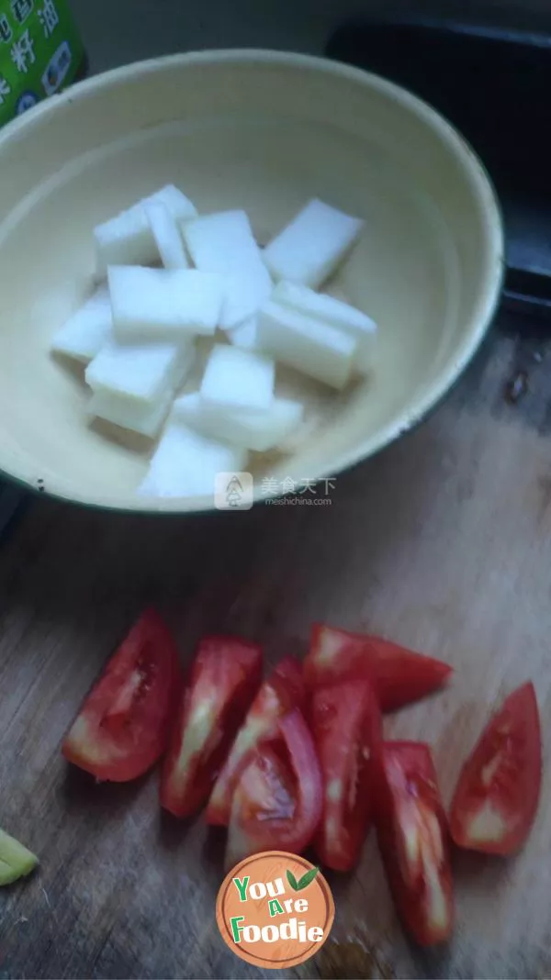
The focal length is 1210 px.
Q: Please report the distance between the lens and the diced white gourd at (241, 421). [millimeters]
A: about 395 millimeters
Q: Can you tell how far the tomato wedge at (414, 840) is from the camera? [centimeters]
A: about 35.3 centimeters
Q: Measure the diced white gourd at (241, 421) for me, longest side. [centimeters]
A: about 4.2 centimeters
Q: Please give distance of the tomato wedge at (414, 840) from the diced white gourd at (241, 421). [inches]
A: about 5.6 inches
